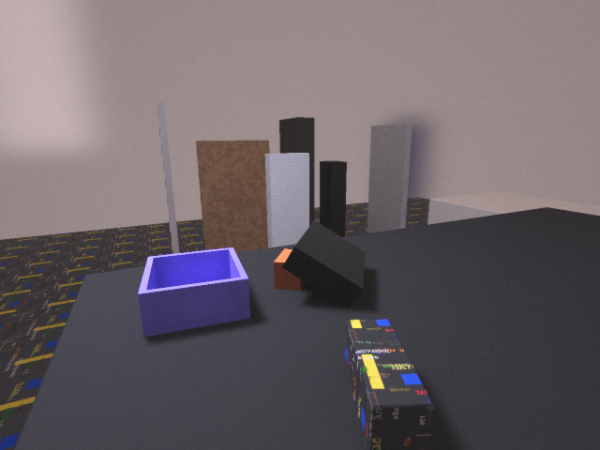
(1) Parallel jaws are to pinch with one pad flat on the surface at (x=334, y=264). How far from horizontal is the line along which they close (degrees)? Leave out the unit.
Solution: 60
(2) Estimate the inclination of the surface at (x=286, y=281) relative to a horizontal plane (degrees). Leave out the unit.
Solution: 90
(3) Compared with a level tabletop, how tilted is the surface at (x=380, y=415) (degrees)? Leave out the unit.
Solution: 90
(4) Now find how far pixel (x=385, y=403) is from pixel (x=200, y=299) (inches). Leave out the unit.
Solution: 8.2
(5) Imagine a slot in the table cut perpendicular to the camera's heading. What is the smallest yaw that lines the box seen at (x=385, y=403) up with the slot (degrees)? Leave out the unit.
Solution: 89
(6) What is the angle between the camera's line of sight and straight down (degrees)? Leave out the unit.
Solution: 76
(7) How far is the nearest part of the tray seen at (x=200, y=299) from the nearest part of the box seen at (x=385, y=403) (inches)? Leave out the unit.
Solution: 4.6
